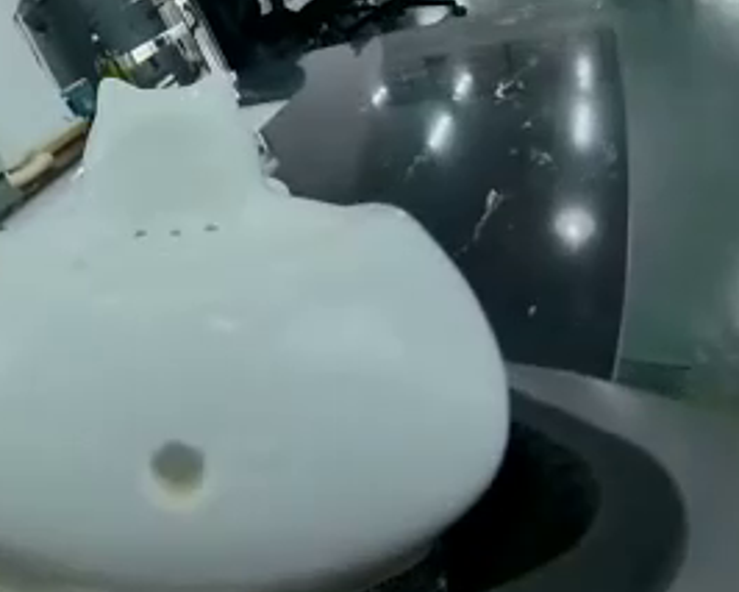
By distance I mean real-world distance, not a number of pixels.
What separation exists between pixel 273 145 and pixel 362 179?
0.132 m

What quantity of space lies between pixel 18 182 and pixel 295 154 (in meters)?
0.633

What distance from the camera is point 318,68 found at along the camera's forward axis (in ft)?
1.628

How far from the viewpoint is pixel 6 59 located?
950mm

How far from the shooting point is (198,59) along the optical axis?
0.540m

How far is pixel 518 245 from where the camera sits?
0.212 meters

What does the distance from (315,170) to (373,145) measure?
0.158ft

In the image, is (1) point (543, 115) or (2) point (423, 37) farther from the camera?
(2) point (423, 37)

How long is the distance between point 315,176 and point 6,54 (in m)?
1.571

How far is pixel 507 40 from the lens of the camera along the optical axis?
362 mm

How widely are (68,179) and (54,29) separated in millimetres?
1206

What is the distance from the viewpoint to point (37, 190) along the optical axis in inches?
22.01

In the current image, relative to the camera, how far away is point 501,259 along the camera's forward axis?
0.210 m

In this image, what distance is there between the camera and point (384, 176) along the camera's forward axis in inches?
11.12

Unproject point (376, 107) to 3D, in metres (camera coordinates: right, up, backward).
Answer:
(0.014, 0.161, -0.356)

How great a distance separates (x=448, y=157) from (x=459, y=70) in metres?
0.132

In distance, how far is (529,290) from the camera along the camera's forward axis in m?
0.195

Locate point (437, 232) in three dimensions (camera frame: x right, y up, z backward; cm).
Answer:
(3.6, 3.2, -23.4)

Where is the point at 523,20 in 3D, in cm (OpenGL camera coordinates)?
(17.3, 25.0, -38.0)
